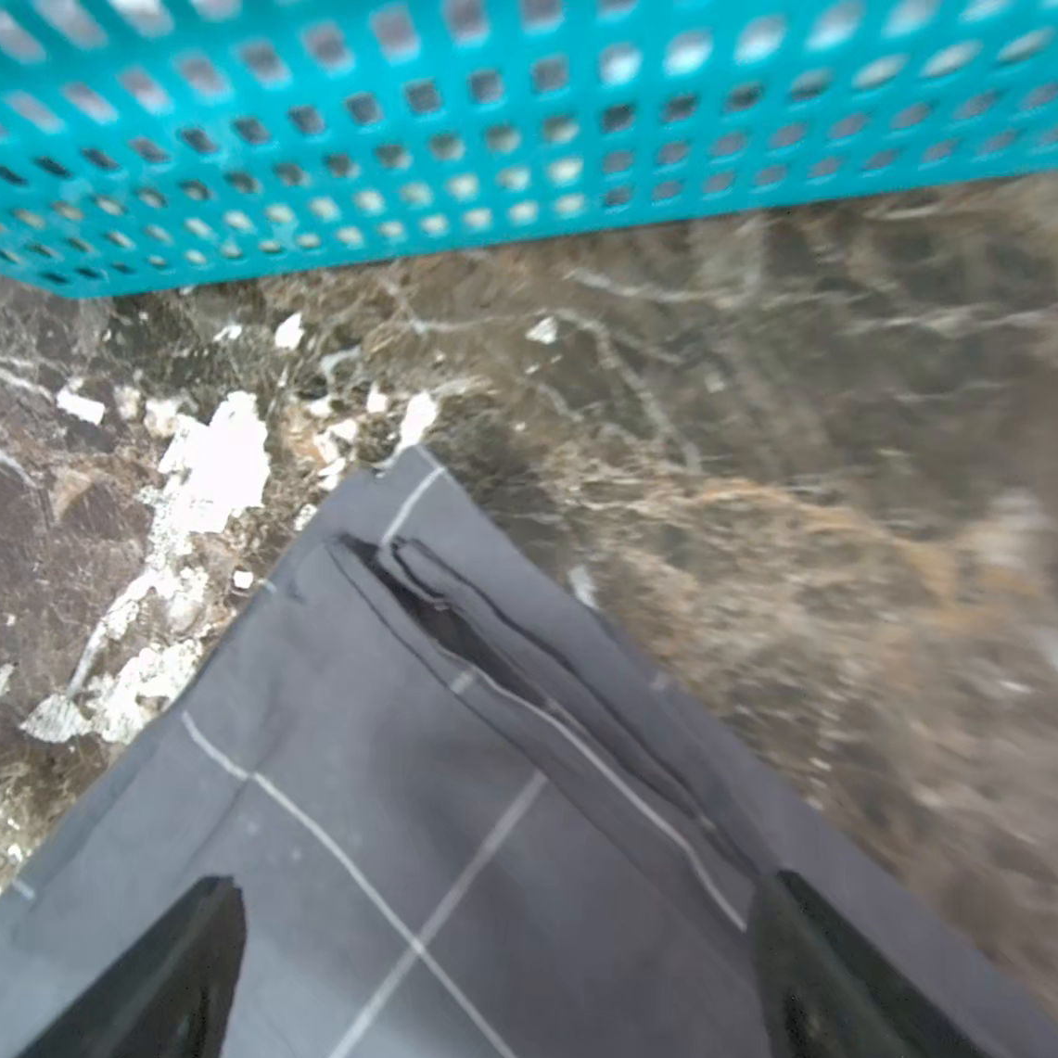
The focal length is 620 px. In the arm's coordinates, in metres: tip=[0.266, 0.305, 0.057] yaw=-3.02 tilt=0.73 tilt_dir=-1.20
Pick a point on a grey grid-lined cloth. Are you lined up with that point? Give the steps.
Grey grid-lined cloth: pixel (486, 821)
Spot straight below the gripper: (532, 857)
Gap right in the image ≈ -0.010 m
Gap up in the image ≈ 0.006 m
Image right, in the arm's axes = (cos(yaw), sin(yaw)) = (cos(-3.02), sin(-3.02)) = (-0.993, -0.121)
Image up, in the arm's axes = (-sin(yaw), cos(yaw)) = (0.121, -0.993)
Move = gap right × image right + gap up × image up = -0.010 × (-0.993, -0.121) + 0.006 × (0.121, -0.993) = (0.011, -0.005) m
New position = tip + move = (0.266, 0.305) + (0.011, -0.005) = (0.277, 0.300) m
Length of the move = √(0.011² + (-0.005)²) = 0.012 m
Lined up (within 0.02 m)? 0.012 < 0.02, so yes
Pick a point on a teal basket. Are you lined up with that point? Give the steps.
Teal basket: pixel (90, 145)
Spot straight below the gripper: (532, 857)
Gap right in the image ≈ -0.072 m
Gap up in the image ≈ 0.123 m
Image right, in the arm's axes = (cos(yaw), sin(yaw)) = (cos(-3.02), sin(-3.02)) = (-0.993, -0.121)
Image up, in the arm's axes = (-sin(yaw), cos(yaw)) = (0.121, -0.993)
Move = gap right × image right + gap up × image up = -0.072 × (-0.993, -0.121) + 0.123 × (0.121, -0.993) = (0.086, -0.113) m
New position = tip + move = (0.266, 0.305) + (0.086, -0.113) = (0.352, 0.192) m
Length of the move = √(0.086² + (-0.113)²) = 0.142 m
Lined up (within 0.02 m)? 0.142 ≥ 0.02, so no
